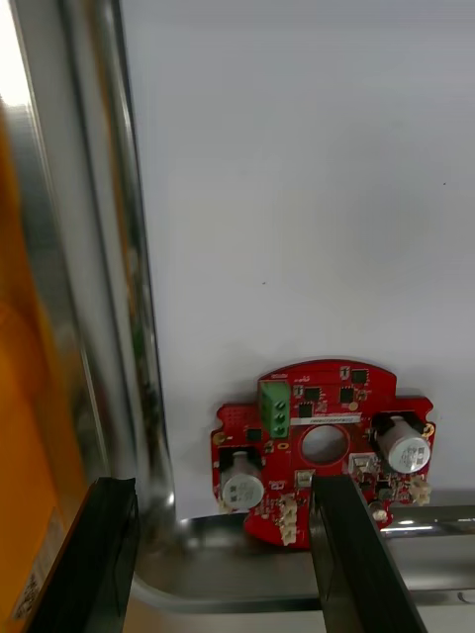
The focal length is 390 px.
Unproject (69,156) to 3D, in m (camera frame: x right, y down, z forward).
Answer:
(-0.041, -0.039, 0.101)

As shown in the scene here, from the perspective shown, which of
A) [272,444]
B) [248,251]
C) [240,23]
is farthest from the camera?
[272,444]

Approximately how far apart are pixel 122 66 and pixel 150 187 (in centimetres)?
3.3

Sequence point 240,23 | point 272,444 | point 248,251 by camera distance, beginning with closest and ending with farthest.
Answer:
point 240,23
point 248,251
point 272,444

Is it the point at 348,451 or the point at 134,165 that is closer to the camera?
the point at 134,165

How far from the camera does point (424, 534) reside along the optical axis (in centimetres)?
17.9

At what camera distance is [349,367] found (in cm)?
14.8

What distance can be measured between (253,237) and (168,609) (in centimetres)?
15.7

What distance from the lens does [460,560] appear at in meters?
0.173

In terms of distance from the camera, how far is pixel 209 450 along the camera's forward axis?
164mm

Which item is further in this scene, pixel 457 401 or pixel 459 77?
pixel 457 401

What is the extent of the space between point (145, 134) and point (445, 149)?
0.300 feet

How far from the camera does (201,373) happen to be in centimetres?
14.8

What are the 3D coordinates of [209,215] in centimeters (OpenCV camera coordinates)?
(-0.6, -2.9, 12.5)

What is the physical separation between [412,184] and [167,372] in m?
0.106

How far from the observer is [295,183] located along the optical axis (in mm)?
121

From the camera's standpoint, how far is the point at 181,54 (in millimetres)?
106

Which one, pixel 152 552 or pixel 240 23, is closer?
pixel 240 23

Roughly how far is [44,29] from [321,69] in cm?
7.2

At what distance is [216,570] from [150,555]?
30mm

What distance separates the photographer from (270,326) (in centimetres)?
14.1

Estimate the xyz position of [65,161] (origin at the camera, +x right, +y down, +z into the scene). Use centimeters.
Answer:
(-4.2, -3.8, 10.0)

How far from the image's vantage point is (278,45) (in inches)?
4.18
